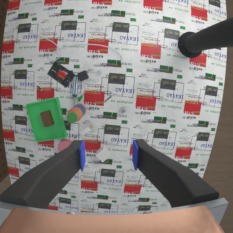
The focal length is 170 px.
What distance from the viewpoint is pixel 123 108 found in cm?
57.4

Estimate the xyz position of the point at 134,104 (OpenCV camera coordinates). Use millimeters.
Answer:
(60, -41, 570)

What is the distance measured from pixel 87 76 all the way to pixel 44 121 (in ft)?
0.69

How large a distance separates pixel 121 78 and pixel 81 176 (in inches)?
15.42

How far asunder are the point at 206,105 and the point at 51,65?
1.843 feet

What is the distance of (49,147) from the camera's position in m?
0.61

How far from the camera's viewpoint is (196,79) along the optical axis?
0.55 metres

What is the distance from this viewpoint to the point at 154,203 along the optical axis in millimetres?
668

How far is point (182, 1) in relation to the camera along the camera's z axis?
487mm

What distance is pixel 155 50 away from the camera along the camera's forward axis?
53.0 centimetres

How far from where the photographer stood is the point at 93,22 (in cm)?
50.7

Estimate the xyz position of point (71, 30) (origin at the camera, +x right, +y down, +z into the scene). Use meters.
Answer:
(-0.146, -0.284, 0.512)

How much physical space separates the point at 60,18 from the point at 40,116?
1.153 ft

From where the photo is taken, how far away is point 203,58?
534 mm

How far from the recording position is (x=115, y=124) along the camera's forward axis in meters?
0.58

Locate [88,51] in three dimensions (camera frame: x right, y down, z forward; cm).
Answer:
(-8.8, -21.0, 53.0)
